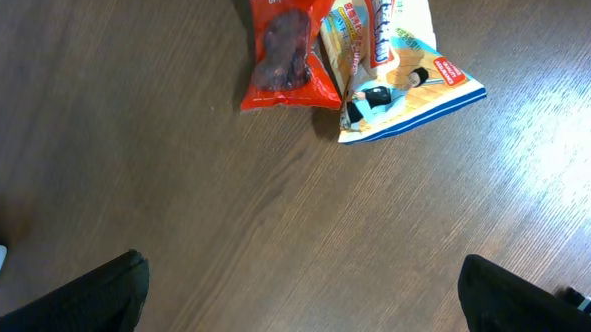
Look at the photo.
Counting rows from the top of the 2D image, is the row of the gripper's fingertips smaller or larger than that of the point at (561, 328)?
Smaller

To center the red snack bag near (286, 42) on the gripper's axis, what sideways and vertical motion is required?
Left 1.6 cm and up 3.8 cm

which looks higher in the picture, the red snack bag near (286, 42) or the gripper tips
The red snack bag near (286, 42)

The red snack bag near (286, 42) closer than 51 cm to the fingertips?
Yes

